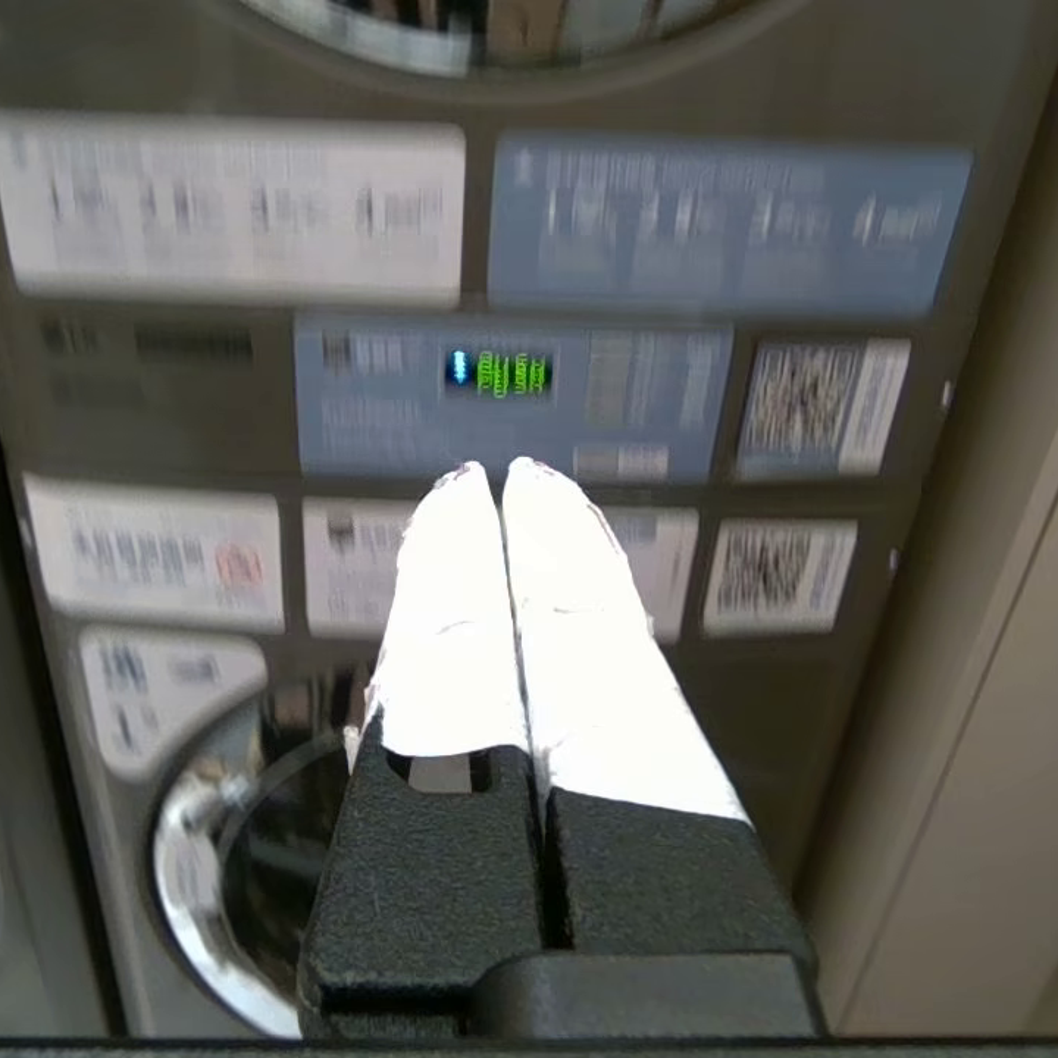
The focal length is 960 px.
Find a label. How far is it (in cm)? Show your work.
Position in the image: (190, 210)
Endpoints: (0, 202), (462, 217)
Size in pixels = √((462 - 0)² + (217 - 202)²) = 462 px
True size ≈ 28.1 cm
Depth = focal length × true size / size in pixels = 960 × 28.1 / 462 = 58.4 cm
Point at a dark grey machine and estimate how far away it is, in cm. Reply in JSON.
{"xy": [387, 240], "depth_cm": 58.0}
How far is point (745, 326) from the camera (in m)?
0.606
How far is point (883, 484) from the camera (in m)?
0.675
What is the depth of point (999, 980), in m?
0.918
